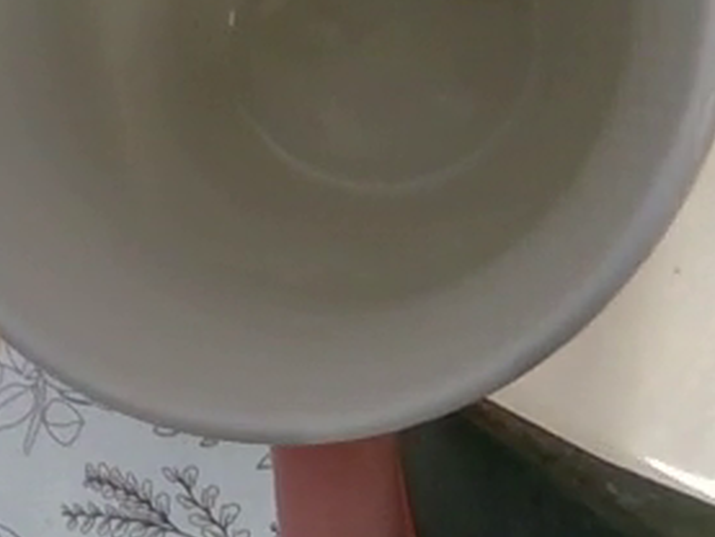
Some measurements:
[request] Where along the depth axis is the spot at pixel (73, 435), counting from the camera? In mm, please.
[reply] 227 mm.
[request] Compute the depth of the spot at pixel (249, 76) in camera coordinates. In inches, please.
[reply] 7.5 in.
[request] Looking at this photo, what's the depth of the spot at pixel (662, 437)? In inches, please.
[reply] 8.1 in.
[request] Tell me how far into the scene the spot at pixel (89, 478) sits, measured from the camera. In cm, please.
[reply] 22.8 cm.
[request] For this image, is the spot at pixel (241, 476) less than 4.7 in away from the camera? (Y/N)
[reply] N.
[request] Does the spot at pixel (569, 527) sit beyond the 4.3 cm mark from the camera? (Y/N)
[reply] Y.
